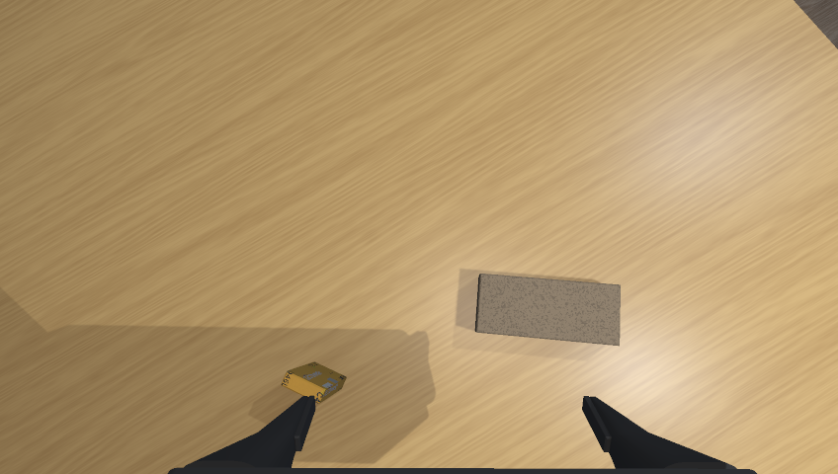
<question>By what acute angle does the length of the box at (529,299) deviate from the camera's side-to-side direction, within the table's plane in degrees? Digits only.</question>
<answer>5</answer>
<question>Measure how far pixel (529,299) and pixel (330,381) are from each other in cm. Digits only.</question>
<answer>13.1</answer>
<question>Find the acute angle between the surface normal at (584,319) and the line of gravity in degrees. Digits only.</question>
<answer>0</answer>
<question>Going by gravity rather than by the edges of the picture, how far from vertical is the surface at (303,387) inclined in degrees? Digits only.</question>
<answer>89</answer>
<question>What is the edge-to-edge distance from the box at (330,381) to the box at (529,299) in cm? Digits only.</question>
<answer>9.1</answer>
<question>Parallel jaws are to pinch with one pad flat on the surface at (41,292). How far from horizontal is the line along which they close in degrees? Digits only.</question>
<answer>90</answer>
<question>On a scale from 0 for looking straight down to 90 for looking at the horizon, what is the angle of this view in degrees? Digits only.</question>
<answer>11</answer>
